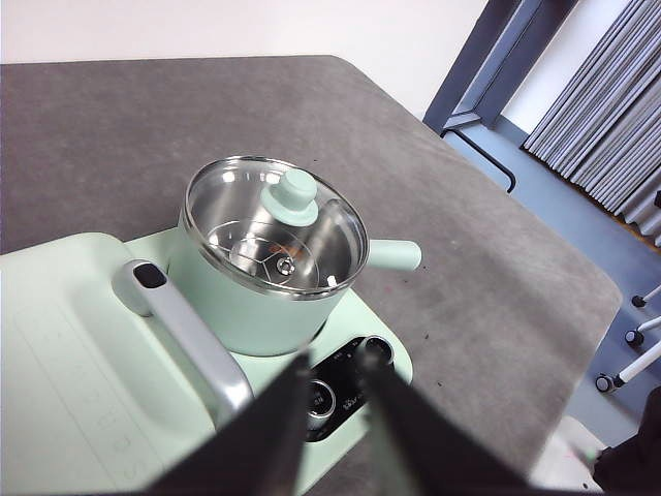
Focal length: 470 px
Query: Relative to the knob near <322, 397>, how far left/right, up/down and forward/back is the pot near <272, 245>, using the camera's directions? Answer in centimeters.
Result: 4.1 to the left; 11.9 up; 0.6 forward
Query: Looking through the camera, how would the lid near <270, 222> have to move, left/right, up/down and forward/back, to end up at the pot near <272, 245>? Answer in centimeters.
Result: 0.1 to the right; 1.8 down; 0.1 forward
Query: Fingers open to 7 centimeters. Is the lid too wide for them? (Y/N)
Result: Y
